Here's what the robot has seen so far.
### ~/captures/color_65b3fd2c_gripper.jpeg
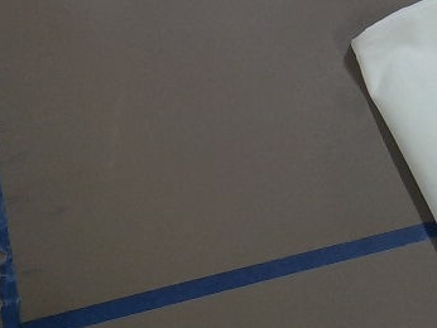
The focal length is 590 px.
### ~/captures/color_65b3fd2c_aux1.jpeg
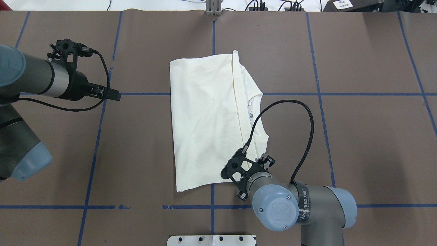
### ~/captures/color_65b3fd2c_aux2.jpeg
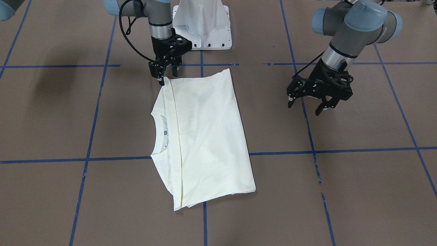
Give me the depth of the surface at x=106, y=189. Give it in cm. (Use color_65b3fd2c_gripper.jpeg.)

The surface at x=106, y=189 lies at roughly 33.0 cm from the camera.

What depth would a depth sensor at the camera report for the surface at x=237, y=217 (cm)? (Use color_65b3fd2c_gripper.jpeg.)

The surface at x=237, y=217 sits 33.1 cm from the camera.

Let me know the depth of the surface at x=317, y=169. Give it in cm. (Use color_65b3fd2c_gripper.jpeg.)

The camera sees the surface at x=317, y=169 at a depth of 34.7 cm.

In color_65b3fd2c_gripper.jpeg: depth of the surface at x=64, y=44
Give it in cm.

The image puts the surface at x=64, y=44 at a depth of 36.2 cm.

